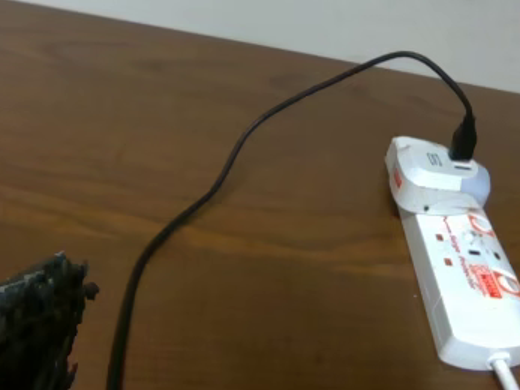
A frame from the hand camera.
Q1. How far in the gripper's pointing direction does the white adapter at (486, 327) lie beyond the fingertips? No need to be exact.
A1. Approx. 13 cm.

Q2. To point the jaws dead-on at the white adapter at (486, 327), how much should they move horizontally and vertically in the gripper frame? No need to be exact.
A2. Go 10 cm to the right and 15 cm down.

